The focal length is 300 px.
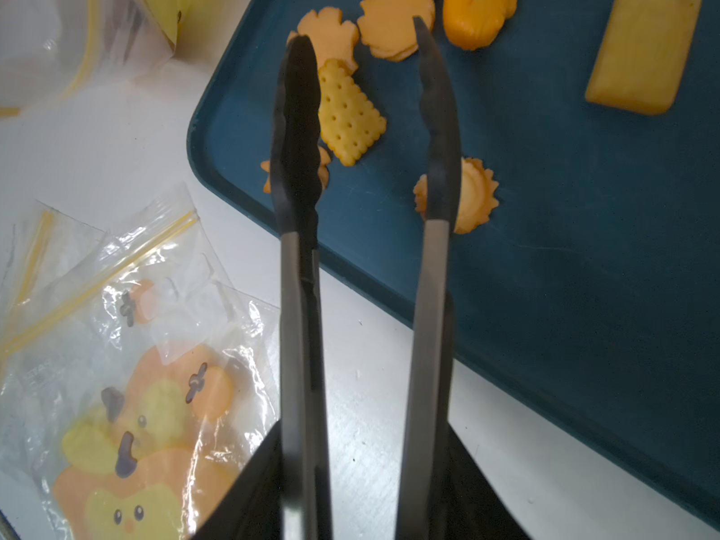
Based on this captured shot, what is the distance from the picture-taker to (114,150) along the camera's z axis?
222 millimetres

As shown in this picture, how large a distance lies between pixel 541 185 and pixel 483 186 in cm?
3.1

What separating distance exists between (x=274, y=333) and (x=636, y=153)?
0.716ft

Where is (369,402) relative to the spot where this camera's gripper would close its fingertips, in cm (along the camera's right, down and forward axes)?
(0.7, 2.2, 8.0)

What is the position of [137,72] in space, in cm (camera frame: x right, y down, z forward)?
(-16.6, -13.8, 22.0)

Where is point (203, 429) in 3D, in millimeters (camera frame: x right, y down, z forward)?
(-99, 93, 190)

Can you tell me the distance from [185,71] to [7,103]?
17.3 centimetres

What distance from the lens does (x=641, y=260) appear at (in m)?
0.152

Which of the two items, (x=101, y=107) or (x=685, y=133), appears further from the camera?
(x=101, y=107)

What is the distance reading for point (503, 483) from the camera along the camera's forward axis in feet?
0.528

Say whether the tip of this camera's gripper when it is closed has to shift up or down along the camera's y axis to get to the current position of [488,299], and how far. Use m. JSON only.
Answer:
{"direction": "up", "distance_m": 0.035}

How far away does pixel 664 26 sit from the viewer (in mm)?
144

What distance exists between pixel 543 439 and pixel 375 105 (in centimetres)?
19.5

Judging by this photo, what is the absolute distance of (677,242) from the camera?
5.91 inches

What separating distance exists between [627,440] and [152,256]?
0.965 feet

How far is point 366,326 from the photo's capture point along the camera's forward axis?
0.586ft

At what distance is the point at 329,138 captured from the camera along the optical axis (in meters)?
0.172

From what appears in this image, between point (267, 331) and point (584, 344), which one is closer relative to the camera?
point (584, 344)

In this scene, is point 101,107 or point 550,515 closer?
point 550,515

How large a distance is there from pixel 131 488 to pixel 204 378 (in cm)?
7.7

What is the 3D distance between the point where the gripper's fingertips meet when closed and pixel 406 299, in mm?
88

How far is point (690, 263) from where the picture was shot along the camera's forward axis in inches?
5.85

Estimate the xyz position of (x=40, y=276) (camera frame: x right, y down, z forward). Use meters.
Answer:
(-0.246, 0.005, 0.228)

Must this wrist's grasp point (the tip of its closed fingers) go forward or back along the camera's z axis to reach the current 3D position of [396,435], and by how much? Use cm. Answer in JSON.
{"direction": "forward", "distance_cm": 7.6}

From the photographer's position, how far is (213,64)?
0.210m
